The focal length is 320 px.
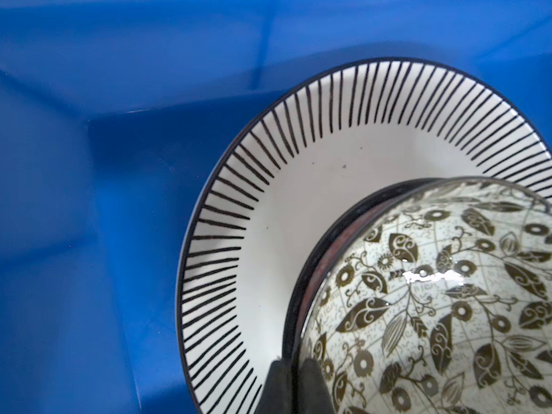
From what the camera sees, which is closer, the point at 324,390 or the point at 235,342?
the point at 324,390

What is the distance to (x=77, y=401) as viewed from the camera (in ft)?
0.419

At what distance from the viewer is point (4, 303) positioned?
0.100 m

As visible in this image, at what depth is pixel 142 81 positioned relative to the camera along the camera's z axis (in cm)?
14.2

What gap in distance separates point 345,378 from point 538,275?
89mm

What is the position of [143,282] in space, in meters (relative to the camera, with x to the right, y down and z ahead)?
(-0.072, 0.039, 0.180)

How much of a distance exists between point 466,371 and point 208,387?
0.113 m

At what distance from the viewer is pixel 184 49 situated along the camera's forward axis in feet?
0.393

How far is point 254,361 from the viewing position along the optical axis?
0.156 meters

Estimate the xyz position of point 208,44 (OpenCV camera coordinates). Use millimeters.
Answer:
(-25, -57, 120)

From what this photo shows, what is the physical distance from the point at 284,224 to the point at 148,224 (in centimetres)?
7.7

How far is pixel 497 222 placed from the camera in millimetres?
121

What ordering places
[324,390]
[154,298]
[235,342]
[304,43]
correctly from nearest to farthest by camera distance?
[324,390], [304,43], [235,342], [154,298]

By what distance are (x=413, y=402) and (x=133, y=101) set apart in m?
0.188

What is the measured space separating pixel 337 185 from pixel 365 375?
0.279 ft

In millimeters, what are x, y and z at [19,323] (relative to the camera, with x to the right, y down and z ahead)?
(-80, 34, 104)

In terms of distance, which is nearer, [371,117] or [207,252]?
[207,252]

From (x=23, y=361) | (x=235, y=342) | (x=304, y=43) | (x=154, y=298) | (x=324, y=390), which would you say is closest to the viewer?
(x=324, y=390)

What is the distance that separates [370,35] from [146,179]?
0.437 ft

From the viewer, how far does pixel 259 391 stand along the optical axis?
0.154m

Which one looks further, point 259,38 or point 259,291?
point 259,291

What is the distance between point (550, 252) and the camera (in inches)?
4.54

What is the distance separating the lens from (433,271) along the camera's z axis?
0.146 meters
